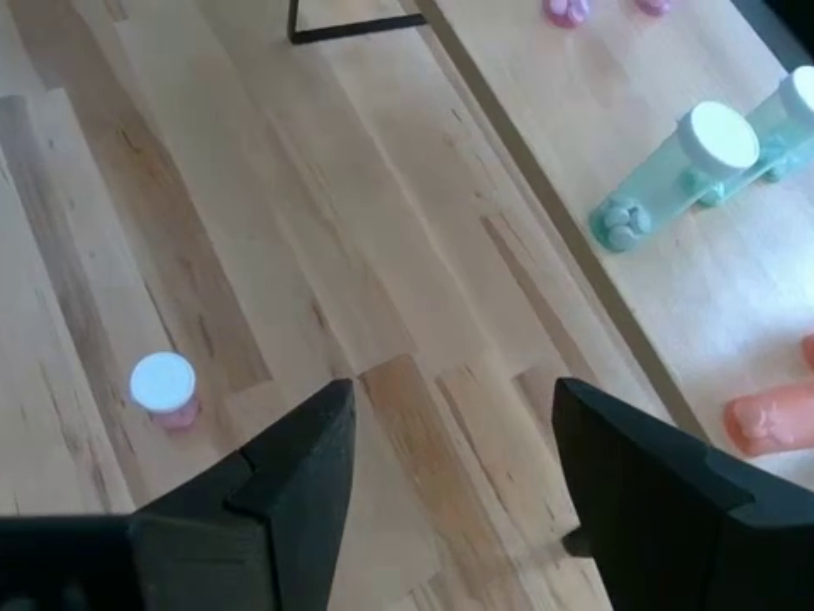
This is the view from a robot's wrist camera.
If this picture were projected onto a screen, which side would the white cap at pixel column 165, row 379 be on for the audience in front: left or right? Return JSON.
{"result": "left"}
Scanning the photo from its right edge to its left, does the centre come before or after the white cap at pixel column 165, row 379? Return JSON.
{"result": "before"}
